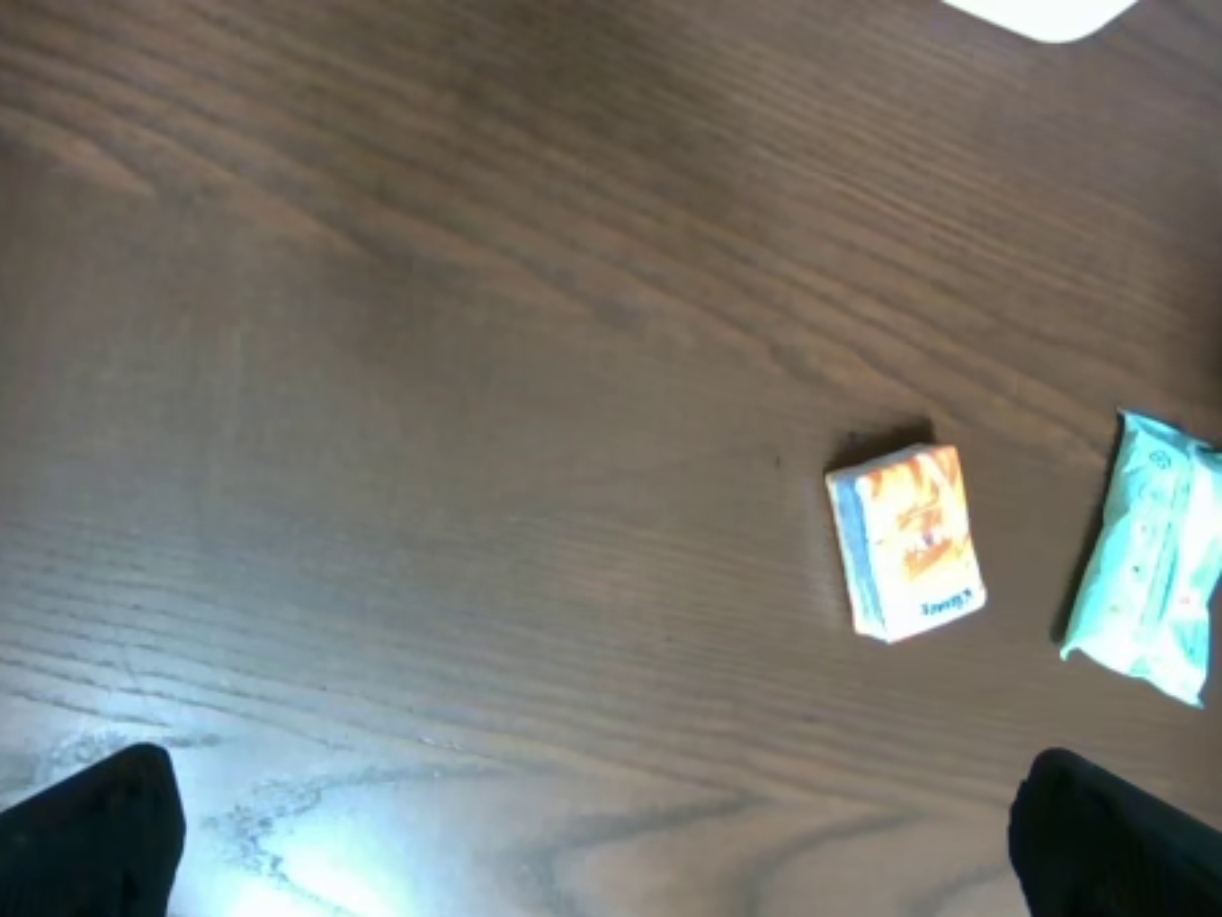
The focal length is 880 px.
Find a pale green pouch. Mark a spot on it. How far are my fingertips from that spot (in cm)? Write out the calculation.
Where the fingertips would meet: pixel (584, 797), depth ~ 9.5 cm
Pale green pouch: pixel (1182, 494), depth ~ 43.7 cm
Forward = object depth - fingertip depth = 43.7 - 9.5 = 34.2 cm
Right of the fingertips ~ 29.8 cm
Down from the fingertips ~ -3.0 cm
Distance = sqrt(forward**2 + right**2 + down**2) = sqrt(34.2**2 + 29.8**2 + (-3.0)**2) = 45.5 cm
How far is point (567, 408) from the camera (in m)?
0.347
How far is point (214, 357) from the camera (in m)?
0.308
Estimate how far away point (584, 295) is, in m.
0.348
